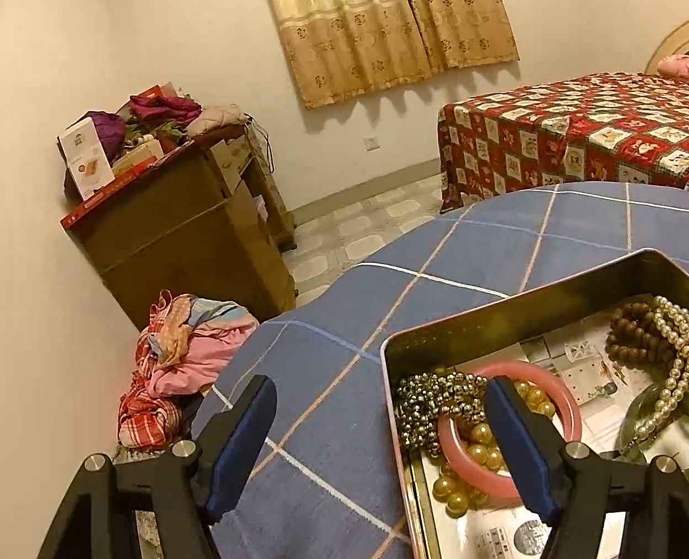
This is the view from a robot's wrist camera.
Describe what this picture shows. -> A two-fingered gripper is held over an open tin of beads and bracelets on a cloth-covered surface, in a room with a bed, a curtain and a cluttered cabinet.
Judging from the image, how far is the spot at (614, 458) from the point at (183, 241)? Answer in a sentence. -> A string stretched from the spot at (614, 458) to the point at (183, 241) would measure 1.140 m.
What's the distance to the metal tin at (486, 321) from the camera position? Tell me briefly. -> The depth of the metal tin at (486, 321) is 0.185 m.
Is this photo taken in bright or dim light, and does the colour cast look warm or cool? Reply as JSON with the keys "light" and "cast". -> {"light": "bright", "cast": "warm"}
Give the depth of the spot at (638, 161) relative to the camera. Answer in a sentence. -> The spot at (638, 161) has a depth from the camera of 0.392 m.
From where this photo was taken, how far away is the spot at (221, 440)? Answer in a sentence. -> The camera's distance to the spot at (221, 440) comes out to 0.076 m.
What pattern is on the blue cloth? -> Crossing white, orange and light blue lines
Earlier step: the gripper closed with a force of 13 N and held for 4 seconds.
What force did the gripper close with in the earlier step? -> 13 N
